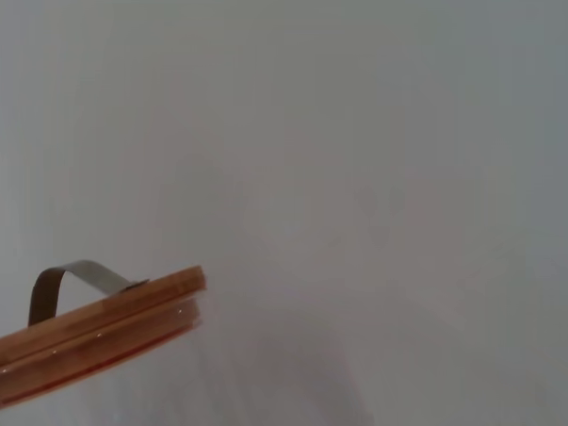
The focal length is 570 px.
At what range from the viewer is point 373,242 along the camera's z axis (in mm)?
424

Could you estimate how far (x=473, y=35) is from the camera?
0.400m

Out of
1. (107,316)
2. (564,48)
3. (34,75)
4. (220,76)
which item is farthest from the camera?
(34,75)

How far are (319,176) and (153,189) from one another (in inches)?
5.72

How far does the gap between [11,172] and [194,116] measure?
18.9 centimetres

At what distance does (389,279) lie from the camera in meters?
0.422

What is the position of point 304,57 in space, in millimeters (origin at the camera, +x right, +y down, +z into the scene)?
(16, -119, 437)

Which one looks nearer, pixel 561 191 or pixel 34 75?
pixel 561 191

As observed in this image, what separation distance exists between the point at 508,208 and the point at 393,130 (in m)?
0.097

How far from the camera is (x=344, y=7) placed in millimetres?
428

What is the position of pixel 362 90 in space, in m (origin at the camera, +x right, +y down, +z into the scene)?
(0.058, -0.091, 0.424)

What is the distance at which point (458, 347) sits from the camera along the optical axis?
0.408 m

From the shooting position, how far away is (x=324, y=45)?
0.432 m

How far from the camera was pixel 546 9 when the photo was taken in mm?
389

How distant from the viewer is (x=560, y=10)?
38.7 cm

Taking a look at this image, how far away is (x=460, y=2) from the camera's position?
1.327 feet

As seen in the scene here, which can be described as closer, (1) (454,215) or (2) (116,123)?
(1) (454,215)

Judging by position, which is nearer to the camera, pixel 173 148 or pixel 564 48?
pixel 564 48

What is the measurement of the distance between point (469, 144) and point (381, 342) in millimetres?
158

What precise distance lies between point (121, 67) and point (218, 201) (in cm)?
14.3

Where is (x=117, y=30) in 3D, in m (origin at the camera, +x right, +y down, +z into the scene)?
(-0.140, -0.154, 0.486)

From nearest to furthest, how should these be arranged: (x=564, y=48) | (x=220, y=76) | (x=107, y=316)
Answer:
(x=107, y=316) < (x=564, y=48) < (x=220, y=76)

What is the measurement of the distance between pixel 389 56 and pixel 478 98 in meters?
0.070
